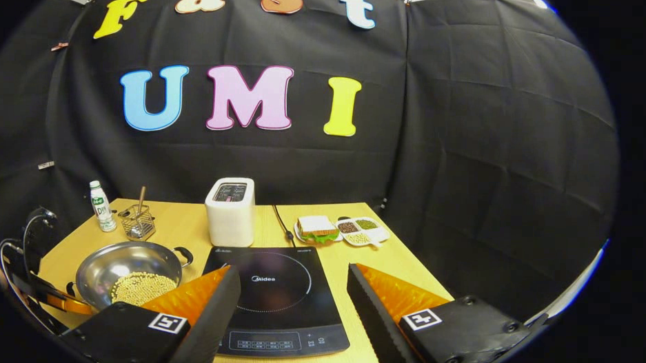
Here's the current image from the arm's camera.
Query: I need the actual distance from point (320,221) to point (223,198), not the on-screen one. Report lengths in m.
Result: ~0.318 meters
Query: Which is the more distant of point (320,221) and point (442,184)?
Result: point (442,184)
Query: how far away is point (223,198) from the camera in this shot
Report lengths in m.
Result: ~0.578 meters
